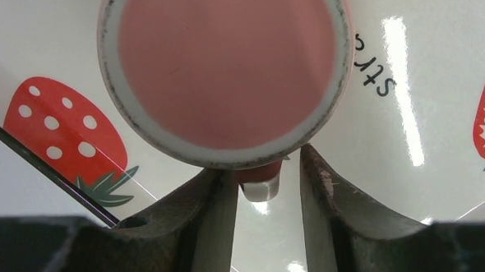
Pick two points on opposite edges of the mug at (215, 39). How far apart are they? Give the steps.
Real span ~ 6.4 cm
Endpoints: (98, 39), (353, 39)
Apparent span = 353 - 98 = 255 px
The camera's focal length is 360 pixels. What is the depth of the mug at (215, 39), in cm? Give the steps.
Depth = focal length * real span / apparent span = 360 * 6.4 / 255 = 9.0 cm
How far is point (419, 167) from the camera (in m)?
0.210
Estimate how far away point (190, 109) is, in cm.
9.2
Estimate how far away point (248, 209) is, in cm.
21.1
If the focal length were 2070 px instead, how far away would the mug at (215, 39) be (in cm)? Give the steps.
Depth = focal length * real span / apparent span = 2070 * 6.4 / 255 = 52.0 cm
